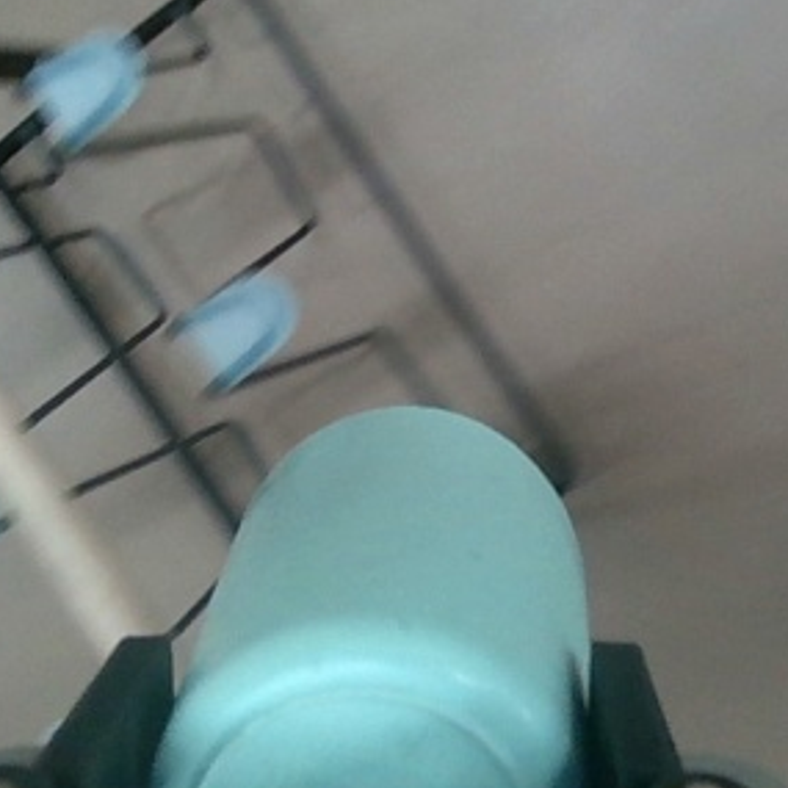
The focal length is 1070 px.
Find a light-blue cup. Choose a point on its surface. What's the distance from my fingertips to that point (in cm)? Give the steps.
Where the fingertips would meet: at (387, 692), depth ~ 16.4 cm
Light-blue cup: at (374, 775), depth ~ 13.1 cm
Forward = object depth - fingertip depth = 13.1 - 16.4 = -3.3 cm
Right of the fingertips ~ 0.1 cm
Down from the fingertips ~ -0.2 cm
Distance = sqrt(forward**2 + right**2 + down**2) = sqrt((-3.3)**2 + 0.1**2 + (-0.2)**2) = 3.3 cm
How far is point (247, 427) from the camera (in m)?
0.425
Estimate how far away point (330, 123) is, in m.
0.392
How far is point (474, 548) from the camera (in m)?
0.163
